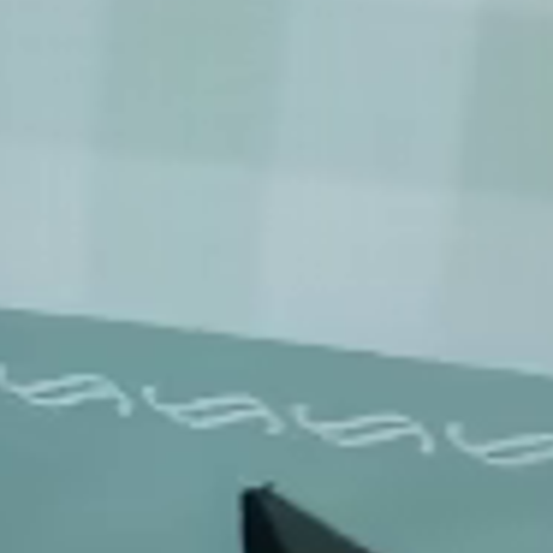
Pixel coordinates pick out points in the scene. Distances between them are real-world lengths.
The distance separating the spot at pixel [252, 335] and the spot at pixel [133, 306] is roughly 2.9 cm.
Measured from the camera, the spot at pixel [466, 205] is 32.4 cm away.
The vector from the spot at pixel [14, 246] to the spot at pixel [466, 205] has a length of 10.6 cm.
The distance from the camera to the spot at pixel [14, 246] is 32.1 cm.
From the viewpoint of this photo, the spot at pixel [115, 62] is 31.0 cm away.
